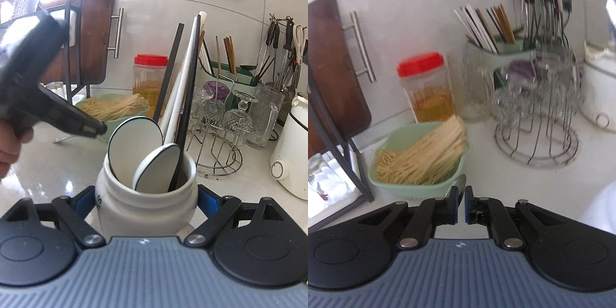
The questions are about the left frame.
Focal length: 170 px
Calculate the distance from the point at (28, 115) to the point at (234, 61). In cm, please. 45.4
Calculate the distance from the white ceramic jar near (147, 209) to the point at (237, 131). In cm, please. 33.5
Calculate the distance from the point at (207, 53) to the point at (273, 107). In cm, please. 20.3
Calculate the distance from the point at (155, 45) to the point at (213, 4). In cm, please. 22.8
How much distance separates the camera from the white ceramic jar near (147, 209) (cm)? 8.7
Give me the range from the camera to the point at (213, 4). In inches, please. 13.7
